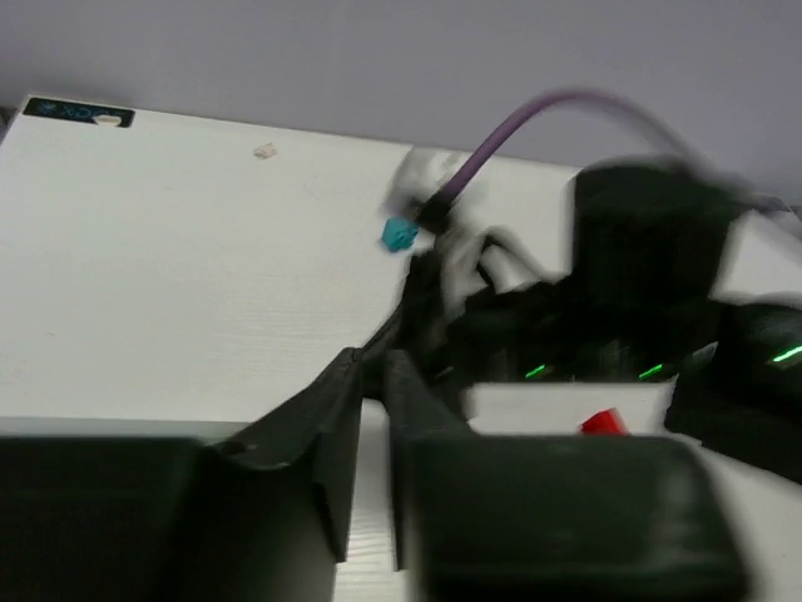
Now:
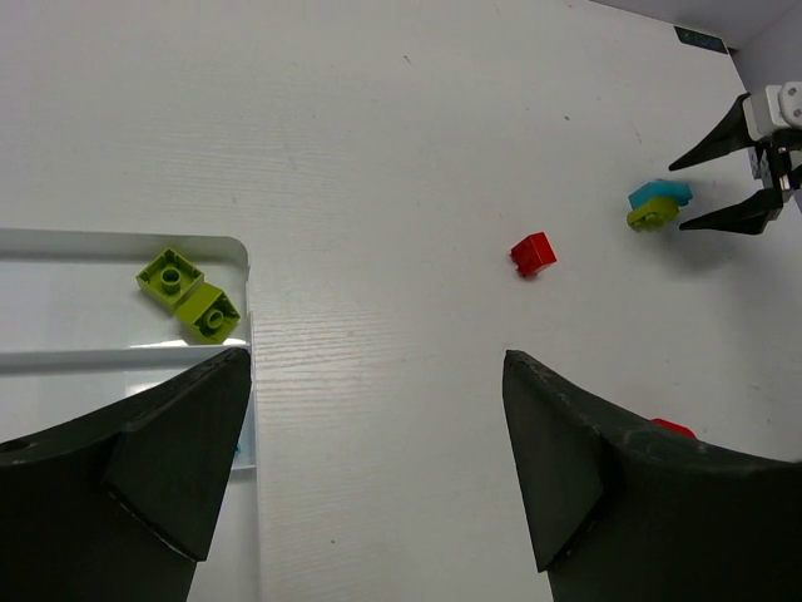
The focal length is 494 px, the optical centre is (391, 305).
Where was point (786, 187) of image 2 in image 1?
out of view
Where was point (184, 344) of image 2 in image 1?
hidden
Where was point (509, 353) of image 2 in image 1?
on the gripper
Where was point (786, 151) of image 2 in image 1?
out of view
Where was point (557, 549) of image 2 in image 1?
on the gripper
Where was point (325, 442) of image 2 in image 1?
out of view
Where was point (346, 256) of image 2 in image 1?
hidden
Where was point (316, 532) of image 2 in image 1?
out of view
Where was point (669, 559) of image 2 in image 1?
on the gripper
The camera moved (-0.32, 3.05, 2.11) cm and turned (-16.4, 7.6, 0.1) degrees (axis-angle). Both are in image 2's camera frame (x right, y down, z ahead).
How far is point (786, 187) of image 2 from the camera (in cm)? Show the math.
Match in image 1: out of view, so can't triangulate
Depth: about 45.8 cm
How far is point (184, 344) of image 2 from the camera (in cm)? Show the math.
Match in image 1: hidden, so can't triangulate
Depth: about 35.1 cm
